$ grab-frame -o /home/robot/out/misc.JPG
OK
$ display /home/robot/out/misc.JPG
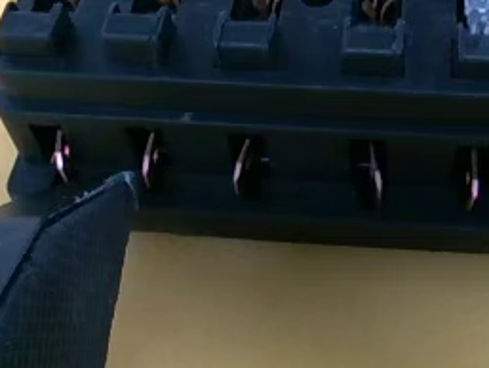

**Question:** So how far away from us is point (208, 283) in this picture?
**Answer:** 4.7 inches.

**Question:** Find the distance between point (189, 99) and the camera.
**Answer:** 4.2 inches.

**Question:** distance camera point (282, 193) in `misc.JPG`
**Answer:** 4.6 inches.

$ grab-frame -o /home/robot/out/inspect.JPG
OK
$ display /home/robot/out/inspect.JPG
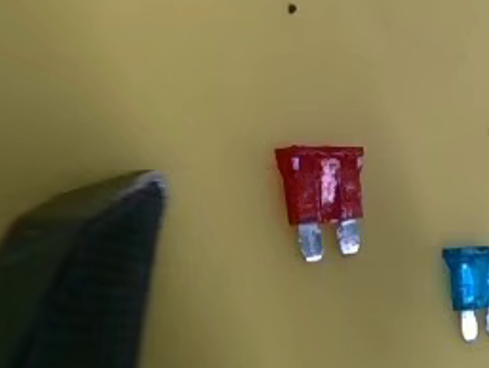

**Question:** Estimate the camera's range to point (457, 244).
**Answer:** 6.2 inches.

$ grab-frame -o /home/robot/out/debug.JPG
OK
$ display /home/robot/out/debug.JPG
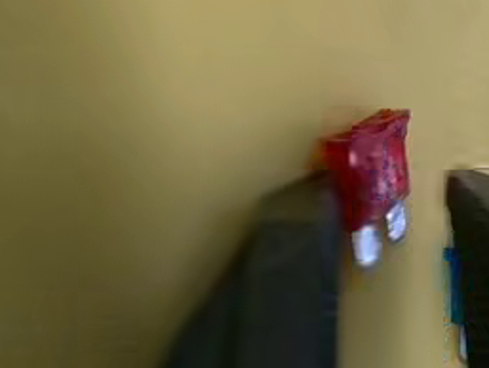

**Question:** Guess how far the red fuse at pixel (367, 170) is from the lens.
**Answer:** 3.8 inches.

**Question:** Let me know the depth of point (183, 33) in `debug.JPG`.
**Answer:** 3.3 inches.

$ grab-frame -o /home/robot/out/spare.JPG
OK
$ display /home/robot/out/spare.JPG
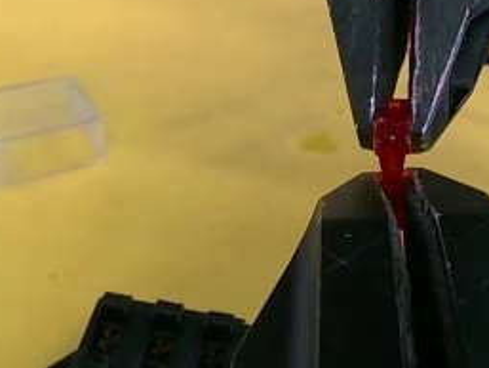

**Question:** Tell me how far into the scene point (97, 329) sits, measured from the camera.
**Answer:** 8.7 inches.

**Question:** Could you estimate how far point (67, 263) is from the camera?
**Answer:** 10.9 inches.

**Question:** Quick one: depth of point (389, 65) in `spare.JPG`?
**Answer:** 3.8 inches.

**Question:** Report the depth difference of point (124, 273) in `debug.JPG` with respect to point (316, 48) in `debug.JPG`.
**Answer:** -1.0 inches.

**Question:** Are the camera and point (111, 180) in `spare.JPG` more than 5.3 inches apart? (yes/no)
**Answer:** Yes.

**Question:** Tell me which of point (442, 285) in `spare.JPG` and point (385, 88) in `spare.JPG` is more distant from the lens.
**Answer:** Point (385, 88) in `spare.JPG`.

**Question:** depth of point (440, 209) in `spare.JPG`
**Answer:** 3.1 inches.

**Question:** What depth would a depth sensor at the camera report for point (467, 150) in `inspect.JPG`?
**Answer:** 6.7 inches.

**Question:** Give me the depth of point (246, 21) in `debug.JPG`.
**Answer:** 3.6 inches.

